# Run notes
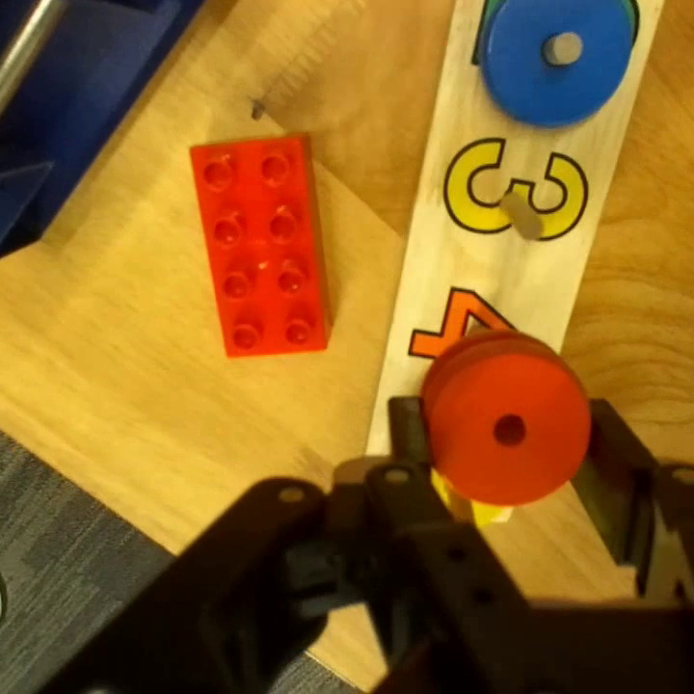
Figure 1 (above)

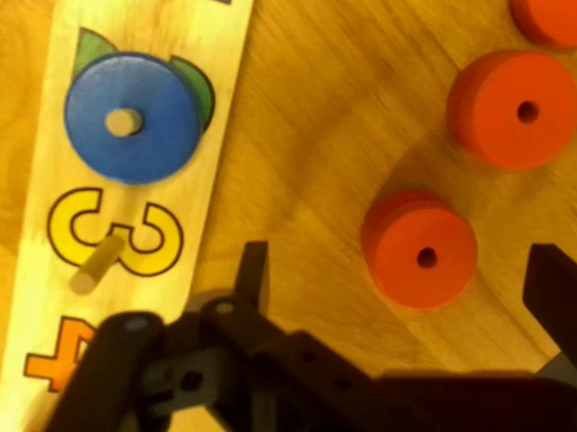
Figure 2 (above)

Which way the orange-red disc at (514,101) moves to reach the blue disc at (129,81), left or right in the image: left.
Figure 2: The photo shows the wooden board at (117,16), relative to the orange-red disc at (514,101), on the left.
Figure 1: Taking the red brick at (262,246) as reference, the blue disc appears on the right side in the photo.
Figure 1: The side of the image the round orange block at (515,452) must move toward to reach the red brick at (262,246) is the left.
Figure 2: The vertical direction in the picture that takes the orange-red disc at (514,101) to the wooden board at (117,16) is up.
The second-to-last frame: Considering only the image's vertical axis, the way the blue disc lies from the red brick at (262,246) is up.
